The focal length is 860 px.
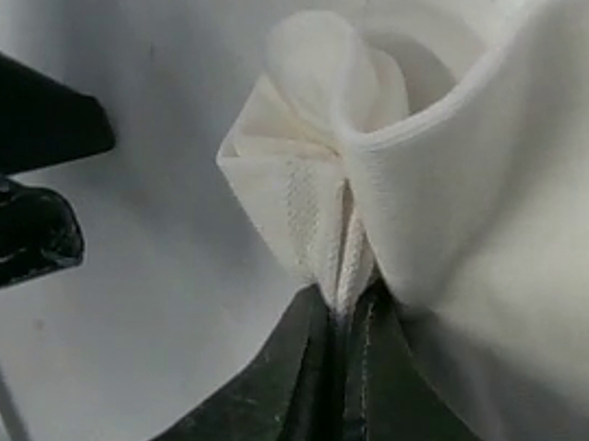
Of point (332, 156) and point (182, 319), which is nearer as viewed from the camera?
point (332, 156)

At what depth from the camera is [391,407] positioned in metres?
0.092

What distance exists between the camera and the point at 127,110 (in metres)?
0.206

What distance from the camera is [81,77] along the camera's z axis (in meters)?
0.222

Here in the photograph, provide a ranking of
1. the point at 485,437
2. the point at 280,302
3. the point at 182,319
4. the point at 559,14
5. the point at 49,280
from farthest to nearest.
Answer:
1. the point at 49,280
2. the point at 182,319
3. the point at 280,302
4. the point at 485,437
5. the point at 559,14

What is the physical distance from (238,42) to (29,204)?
1.92 inches

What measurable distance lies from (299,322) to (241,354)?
0.062 m

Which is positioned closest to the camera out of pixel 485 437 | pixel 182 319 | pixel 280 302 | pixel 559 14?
pixel 559 14

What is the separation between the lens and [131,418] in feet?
0.769

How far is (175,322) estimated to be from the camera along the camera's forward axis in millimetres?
206

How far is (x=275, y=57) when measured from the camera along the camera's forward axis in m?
0.147

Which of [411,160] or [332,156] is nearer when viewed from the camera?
[411,160]

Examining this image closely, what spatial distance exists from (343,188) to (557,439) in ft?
0.161

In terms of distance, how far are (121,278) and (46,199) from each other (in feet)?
0.231

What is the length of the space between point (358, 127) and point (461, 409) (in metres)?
0.048

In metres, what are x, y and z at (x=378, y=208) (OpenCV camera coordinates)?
(0.012, -0.002, 0.121)

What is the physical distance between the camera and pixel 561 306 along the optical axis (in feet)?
0.380

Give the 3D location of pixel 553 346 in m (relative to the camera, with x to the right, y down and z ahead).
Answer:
(0.036, 0.018, 0.118)

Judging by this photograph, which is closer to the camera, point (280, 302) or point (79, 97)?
point (280, 302)

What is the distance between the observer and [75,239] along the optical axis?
6.39 inches

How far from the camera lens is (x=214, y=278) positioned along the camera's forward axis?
18.8 cm

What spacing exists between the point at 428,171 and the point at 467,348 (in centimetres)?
3.3

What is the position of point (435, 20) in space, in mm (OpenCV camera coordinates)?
(21, -30, 126)
